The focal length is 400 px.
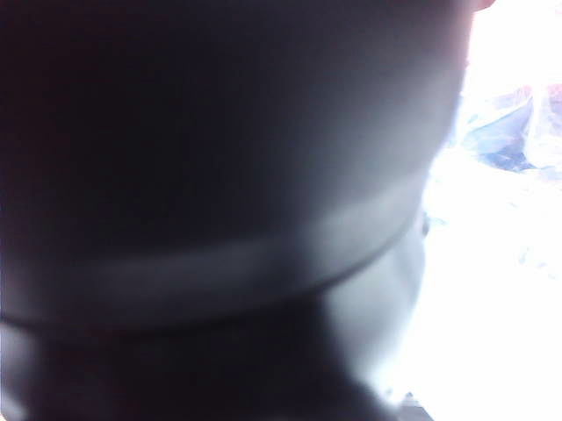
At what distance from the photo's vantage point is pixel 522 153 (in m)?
0.223
